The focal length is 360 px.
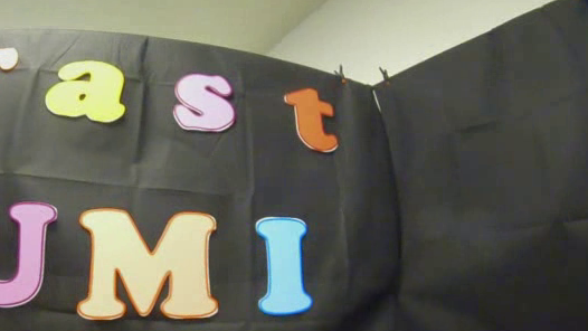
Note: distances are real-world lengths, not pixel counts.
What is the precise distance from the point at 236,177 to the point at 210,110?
0.237 meters

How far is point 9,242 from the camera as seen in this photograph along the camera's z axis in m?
0.570

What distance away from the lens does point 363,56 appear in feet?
5.244

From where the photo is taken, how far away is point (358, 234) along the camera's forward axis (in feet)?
3.144

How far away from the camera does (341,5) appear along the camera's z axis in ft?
6.010

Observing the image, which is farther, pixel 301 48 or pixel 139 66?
pixel 301 48

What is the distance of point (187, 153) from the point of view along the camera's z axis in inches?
34.65

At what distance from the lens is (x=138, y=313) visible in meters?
0.652

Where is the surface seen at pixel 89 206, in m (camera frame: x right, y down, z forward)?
(-0.458, 0.097, 0.698)

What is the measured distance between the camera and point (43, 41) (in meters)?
0.842

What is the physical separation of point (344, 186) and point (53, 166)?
780mm

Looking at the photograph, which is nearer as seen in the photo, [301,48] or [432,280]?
[432,280]

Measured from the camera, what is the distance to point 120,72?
905 mm

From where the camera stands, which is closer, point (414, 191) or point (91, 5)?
point (414, 191)

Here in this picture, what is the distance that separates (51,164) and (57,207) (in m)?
0.127

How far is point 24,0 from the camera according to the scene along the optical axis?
147.5 centimetres

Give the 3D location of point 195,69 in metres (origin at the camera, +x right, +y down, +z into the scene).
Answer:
(-0.272, -0.335, 1.022)

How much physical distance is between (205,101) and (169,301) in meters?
0.627

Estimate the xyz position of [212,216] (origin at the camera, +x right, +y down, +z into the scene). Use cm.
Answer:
(-19.7, 14.1, 83.8)

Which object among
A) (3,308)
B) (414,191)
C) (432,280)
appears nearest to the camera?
(3,308)

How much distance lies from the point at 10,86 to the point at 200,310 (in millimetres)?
858

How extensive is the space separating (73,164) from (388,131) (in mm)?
911

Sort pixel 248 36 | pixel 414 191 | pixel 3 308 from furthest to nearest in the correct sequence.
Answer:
pixel 248 36 → pixel 414 191 → pixel 3 308
